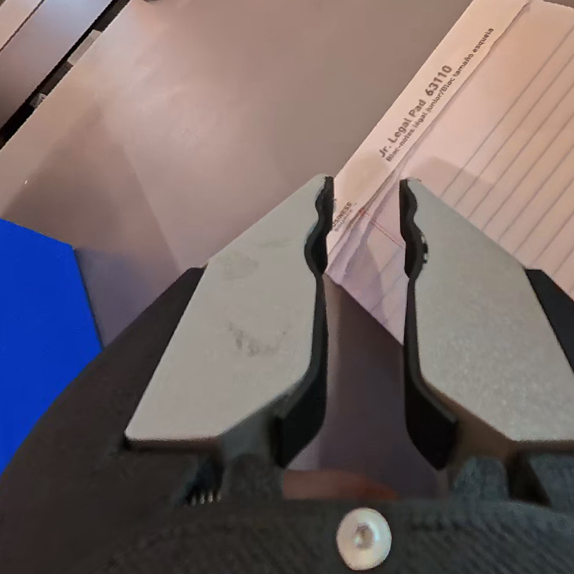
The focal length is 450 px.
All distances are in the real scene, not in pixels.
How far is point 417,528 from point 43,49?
16.69 inches

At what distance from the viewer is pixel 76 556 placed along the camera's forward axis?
0.202 ft

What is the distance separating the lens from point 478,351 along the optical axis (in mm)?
74

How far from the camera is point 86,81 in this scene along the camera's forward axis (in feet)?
1.03

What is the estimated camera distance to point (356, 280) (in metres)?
0.17

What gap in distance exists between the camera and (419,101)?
16.2cm

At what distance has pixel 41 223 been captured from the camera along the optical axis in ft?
0.98

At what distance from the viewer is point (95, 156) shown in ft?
0.94

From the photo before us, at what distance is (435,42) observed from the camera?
164 mm

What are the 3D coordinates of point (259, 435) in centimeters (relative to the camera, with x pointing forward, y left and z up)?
(7.2, 0.3, -2.1)

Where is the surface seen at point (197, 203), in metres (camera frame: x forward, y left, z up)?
(0.225, 0.040, 0.042)

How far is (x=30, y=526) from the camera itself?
0.07 meters

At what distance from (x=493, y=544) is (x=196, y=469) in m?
0.04

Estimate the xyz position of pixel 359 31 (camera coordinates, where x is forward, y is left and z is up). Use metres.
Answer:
(0.188, -0.033, 0.116)
